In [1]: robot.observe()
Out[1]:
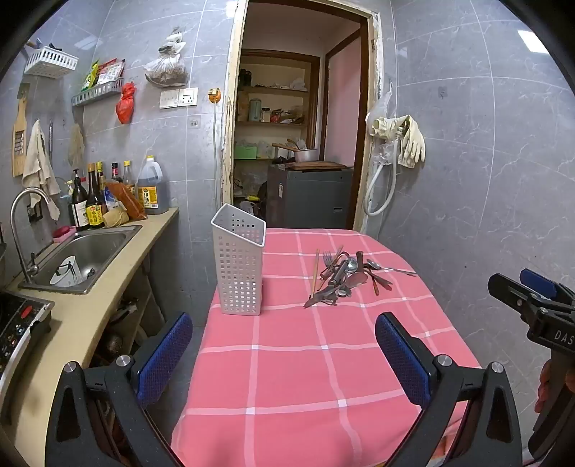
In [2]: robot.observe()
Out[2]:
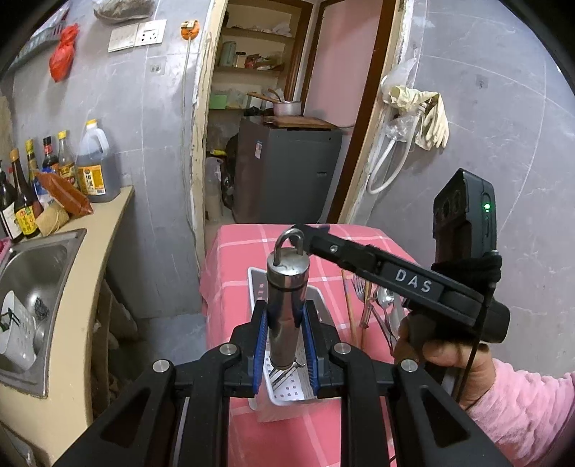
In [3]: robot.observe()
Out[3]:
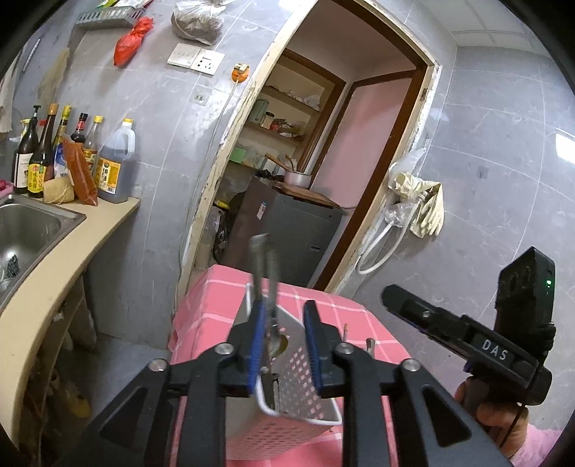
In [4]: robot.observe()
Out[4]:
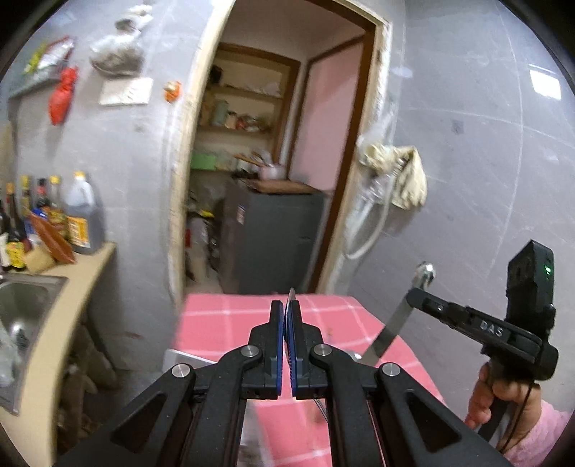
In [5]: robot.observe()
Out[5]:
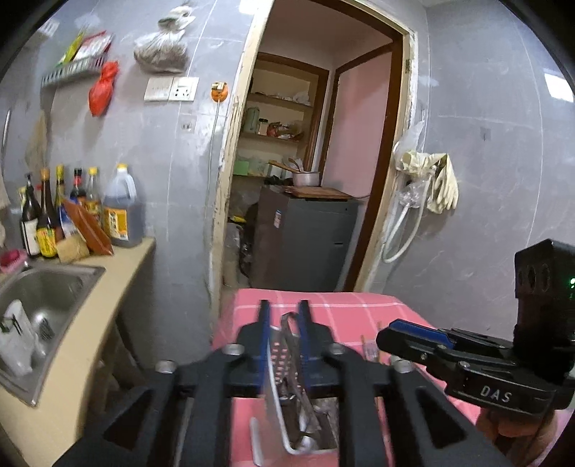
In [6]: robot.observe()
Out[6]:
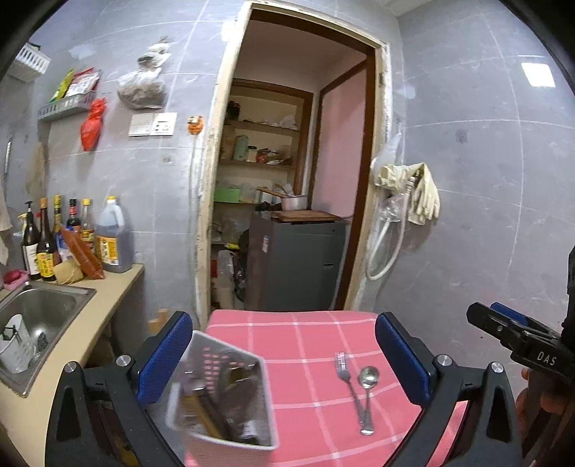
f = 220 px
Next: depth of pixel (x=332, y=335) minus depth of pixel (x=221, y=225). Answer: -1548 millimetres
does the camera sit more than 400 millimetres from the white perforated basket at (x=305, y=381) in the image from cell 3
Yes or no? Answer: No
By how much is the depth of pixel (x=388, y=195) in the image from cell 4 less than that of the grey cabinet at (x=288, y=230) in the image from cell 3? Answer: 502 millimetres
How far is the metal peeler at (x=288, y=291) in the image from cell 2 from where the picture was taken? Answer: 99 millimetres
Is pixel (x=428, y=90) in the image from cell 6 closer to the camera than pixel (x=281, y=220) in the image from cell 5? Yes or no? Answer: Yes
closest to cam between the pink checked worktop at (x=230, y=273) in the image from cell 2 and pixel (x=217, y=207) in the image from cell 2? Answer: The pink checked worktop at (x=230, y=273) in the image from cell 2
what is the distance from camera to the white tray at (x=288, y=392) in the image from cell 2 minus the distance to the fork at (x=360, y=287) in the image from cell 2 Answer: -177 millimetres
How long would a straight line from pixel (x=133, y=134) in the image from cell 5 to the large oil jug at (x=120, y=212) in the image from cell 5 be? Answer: 254 millimetres
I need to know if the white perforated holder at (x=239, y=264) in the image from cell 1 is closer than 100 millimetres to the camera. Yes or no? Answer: No
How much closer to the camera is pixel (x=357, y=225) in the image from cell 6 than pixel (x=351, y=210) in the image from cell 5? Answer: 296 millimetres
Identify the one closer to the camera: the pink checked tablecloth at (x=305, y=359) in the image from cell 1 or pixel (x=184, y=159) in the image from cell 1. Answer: The pink checked tablecloth at (x=305, y=359) in the image from cell 1
